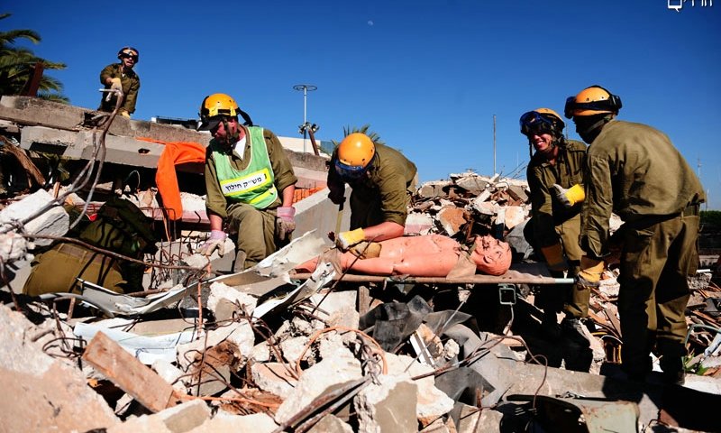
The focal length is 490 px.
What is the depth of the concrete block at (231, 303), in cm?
307.0
